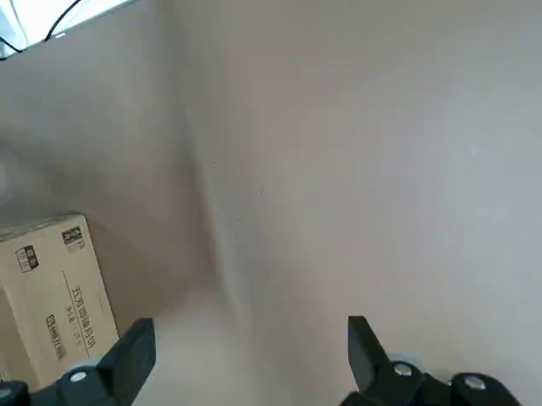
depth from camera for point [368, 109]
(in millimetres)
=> Roughly 545 mm.
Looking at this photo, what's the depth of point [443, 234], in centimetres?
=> Roughly 56.3 cm.
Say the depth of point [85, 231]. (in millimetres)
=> Roughly 628 mm.
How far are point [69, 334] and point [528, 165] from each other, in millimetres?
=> Roughly 796 mm.
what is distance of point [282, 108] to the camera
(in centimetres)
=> Roughly 56.5 cm.
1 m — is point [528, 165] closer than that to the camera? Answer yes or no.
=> Yes.
